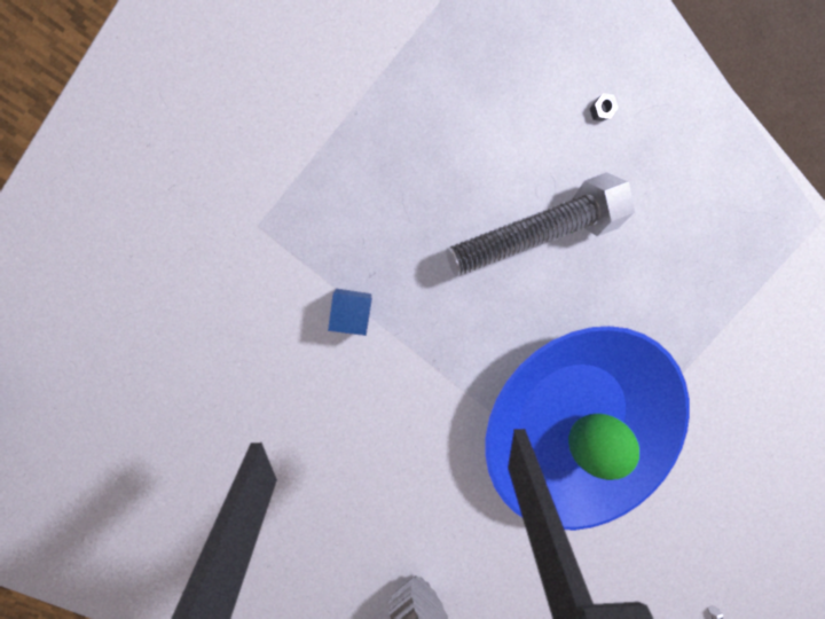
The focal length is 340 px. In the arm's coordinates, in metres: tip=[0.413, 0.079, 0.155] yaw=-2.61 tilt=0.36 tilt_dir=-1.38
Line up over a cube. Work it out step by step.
Cube: at (350, 312)
Going straight down, the gripper lands at: (377, 358)
Offset right in the picture ≈ -0.015 m
Offset up in the picture ≈ 0.038 m
Picture right, in the arm's axes = (cos(yaw), sin(yaw)) = (cos(-2.61), sin(-2.61)) = (-0.862, -0.507)
Picture up, in the arm's axes = (-sin(yaw), cos(yaw)) = (0.507, -0.862)
Move = offset right × picture right + offset up × picture up = -0.015 × (-0.862, -0.507) + 0.038 × (0.507, -0.862) = (0.032, -0.025) m
Goal = tip + move = (0.413, 0.079) + (0.032, -0.025) = (0.445, 0.054) m
Distance to move = √(0.032² + (-0.025)²) = 0.041 m
Lined up already (within 0.02 m)? 0.041 ≥ 0.02, so no
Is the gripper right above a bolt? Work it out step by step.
Bolt: at (591, 209)
Going straight down, the gripper lands at: (377, 358)
Offset right in the picture ≈ 0.133 m
Offset up in the picture ≈ 0.090 m
Picture right, in the arm's axes = (cos(yaw), sin(yaw)) = (cos(-2.61), sin(-2.61)) = (-0.862, -0.507)
Picture up, in the arm's axes = (-sin(yaw), cos(yaw)) = (0.507, -0.862)
Move = offset right × picture right + offset up × picture up = 0.133 × (-0.862, -0.507) + 0.090 × (0.507, -0.862) = (-0.069, -0.145) m
Goal = tip + move = (0.413, 0.079) + (-0.069, -0.145) = (0.344, -0.066) m
Distance to move = √((-0.069)² + (-0.145)²) = 0.161 m
Lined up (within 0.02 m)? 0.161 ≥ 0.02, so no
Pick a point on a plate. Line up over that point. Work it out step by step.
Plate: at (578, 390)
Going straight down, the gripper lands at: (377, 358)
Offset right in the picture ≈ 0.144 m
Offset up in the picture ≈ -0.036 m
Picture right, in the arm's axes = (cos(yaw), sin(yaw)) = (cos(-2.61), sin(-2.61)) = (-0.862, -0.507)
Picture up, in the arm's axes = (-sin(yaw), cos(yaw)) = (0.507, -0.862)
Move = offset right × picture right + offset up × picture up = 0.144 × (-0.862, -0.507) + (-0.036) × (0.507, -0.862) = (-0.142, -0.042) m
Goal = tip + move = (0.413, 0.079) + (-0.142, -0.042) = (0.271, 0.037) m
Distance to move = √((-0.142)² + (-0.042)²) = 0.148 m
Lined up already (within 0.02 m)? 0.148 ≥ 0.02, so no
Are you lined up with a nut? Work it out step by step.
Nut: at (609, 108)
Going straight down, the gripper lands at: (377, 358)
Offset right in the picture ≈ 0.155 m
Offset up in the picture ≈ 0.153 m
Picture right, in the arm's axes = (cos(yaw), sin(yaw)) = (cos(-2.61), sin(-2.61)) = (-0.862, -0.507)
Picture up, in the arm's axes = (-sin(yaw), cos(yaw)) = (0.507, -0.862)
Move = offset right × picture right + offset up × picture up = 0.155 × (-0.862, -0.507) + 0.153 × (0.507, -0.862) = (-0.056, -0.210) m
Goal = tip + move = (0.413, 0.079) + (-0.056, -0.210) = (0.357, -0.131) m
Distance to move = √((-0.056)² + (-0.210)²) = 0.217 m
Lined up (within 0.02 m)? 0.217 ≥ 0.02, so no
